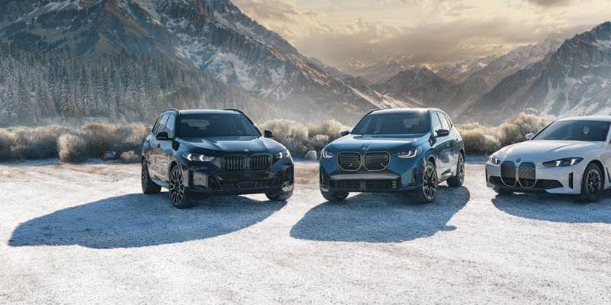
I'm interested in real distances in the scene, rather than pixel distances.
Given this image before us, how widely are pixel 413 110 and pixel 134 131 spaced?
16831mm

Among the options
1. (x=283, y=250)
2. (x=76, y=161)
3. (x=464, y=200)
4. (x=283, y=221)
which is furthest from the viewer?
(x=76, y=161)

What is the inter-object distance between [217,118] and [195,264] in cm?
614

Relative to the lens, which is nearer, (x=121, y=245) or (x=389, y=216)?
(x=121, y=245)

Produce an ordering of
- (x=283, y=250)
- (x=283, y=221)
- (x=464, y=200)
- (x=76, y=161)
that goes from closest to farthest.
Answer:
1. (x=283, y=250)
2. (x=283, y=221)
3. (x=464, y=200)
4. (x=76, y=161)

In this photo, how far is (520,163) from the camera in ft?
34.1

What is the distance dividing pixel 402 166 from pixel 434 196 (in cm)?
111

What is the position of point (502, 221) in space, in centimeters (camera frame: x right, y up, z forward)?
(298, -105, 869)

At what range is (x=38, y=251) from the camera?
7444mm

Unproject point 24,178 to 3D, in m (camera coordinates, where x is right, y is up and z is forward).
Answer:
(-7.51, -0.69, 16.57)

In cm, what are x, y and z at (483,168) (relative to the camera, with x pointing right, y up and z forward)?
(557, -50, 1786)

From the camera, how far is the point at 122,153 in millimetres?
23457

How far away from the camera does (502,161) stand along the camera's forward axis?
1073 centimetres

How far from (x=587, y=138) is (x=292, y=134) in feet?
54.4

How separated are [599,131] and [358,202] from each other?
16.1 feet

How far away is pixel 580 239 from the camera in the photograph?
7.23 metres

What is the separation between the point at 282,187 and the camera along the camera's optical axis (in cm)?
1097

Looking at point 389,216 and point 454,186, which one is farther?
point 454,186

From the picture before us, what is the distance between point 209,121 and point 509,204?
20.2 feet

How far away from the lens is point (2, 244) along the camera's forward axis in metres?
7.94

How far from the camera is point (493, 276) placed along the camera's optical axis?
5.66m

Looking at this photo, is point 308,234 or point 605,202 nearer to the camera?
point 308,234

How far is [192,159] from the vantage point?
10.5 metres
